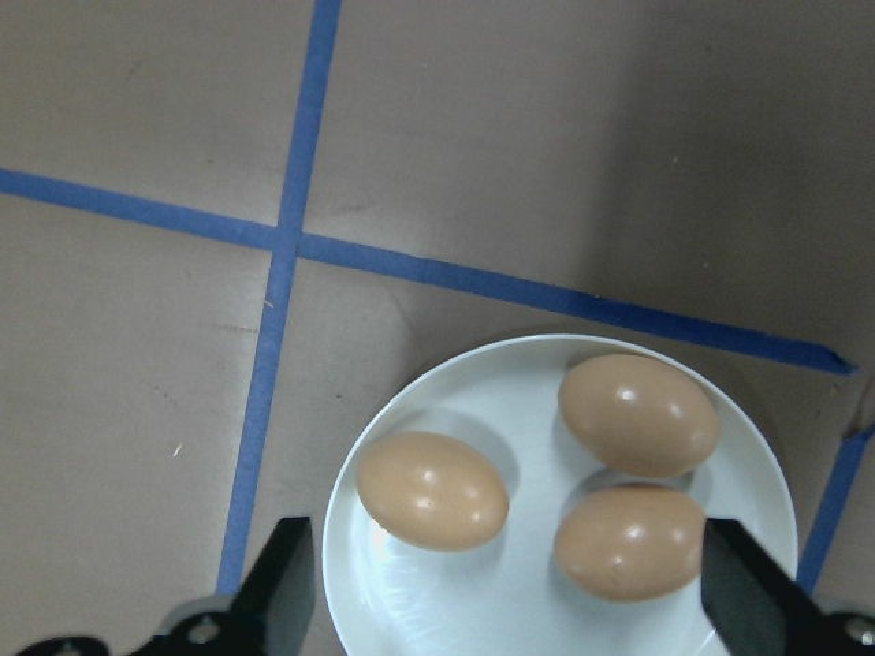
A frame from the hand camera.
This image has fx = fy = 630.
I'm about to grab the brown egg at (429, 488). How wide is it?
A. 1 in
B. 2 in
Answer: B
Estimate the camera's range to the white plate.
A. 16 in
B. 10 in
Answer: B
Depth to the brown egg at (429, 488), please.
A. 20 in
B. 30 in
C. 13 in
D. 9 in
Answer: D
